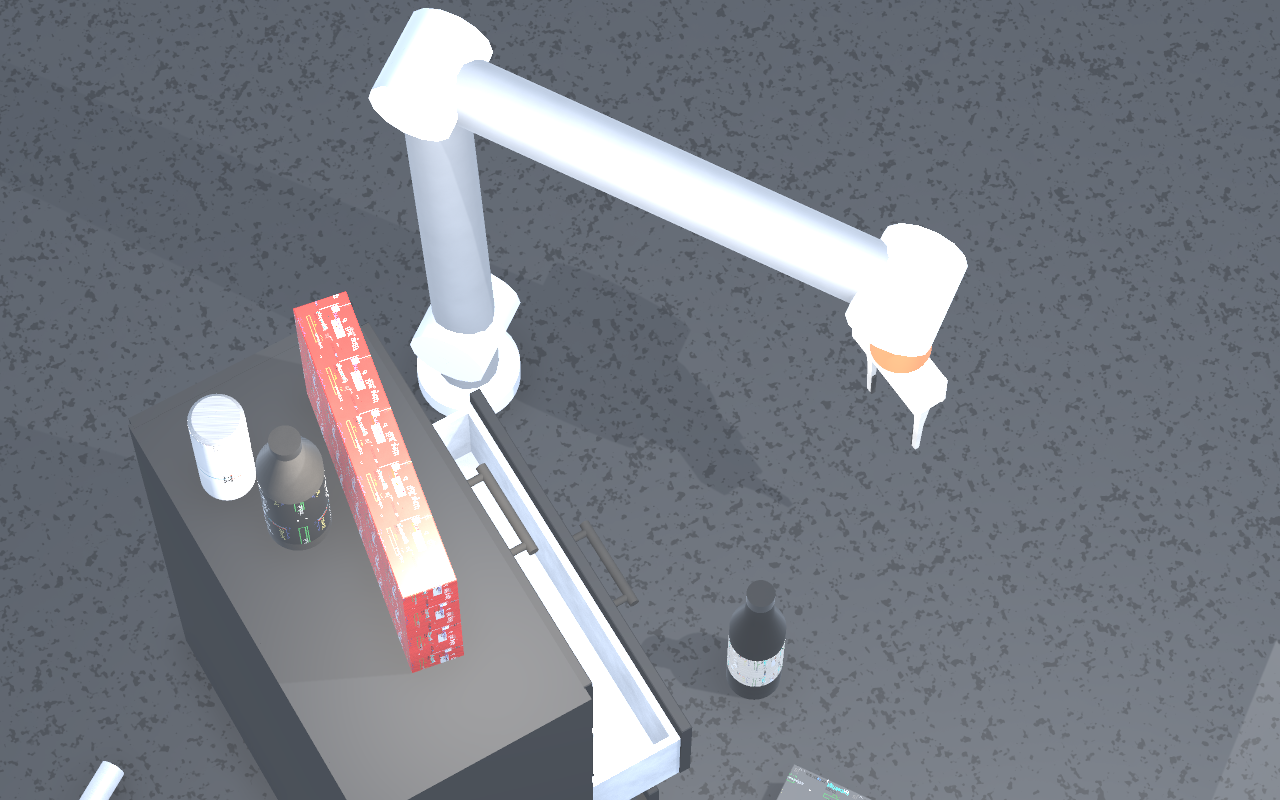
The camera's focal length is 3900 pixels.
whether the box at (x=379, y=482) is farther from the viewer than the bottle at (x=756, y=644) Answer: no
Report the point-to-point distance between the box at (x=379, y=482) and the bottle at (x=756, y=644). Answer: approximately 70 cm
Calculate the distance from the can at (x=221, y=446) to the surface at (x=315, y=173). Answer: approximately 95 cm
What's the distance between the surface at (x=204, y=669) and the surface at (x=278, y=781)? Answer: approximately 20 cm
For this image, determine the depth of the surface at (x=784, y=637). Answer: approximately 411 cm
